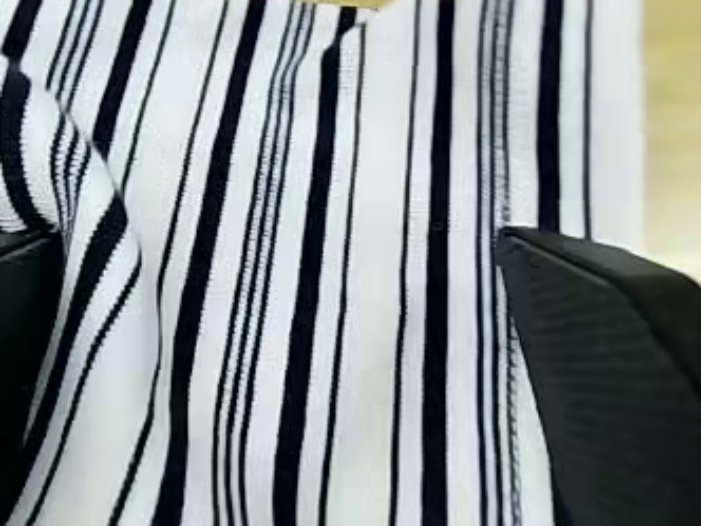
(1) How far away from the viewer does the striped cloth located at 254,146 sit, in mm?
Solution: 106 millimetres
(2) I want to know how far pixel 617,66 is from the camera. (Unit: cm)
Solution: 12.4 centimetres
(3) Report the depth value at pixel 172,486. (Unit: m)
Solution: 0.087 metres
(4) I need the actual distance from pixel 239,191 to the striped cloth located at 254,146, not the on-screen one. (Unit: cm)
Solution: 0.9 centimetres
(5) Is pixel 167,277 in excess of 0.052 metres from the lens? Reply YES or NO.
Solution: YES
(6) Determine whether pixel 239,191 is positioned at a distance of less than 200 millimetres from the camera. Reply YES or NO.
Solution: YES
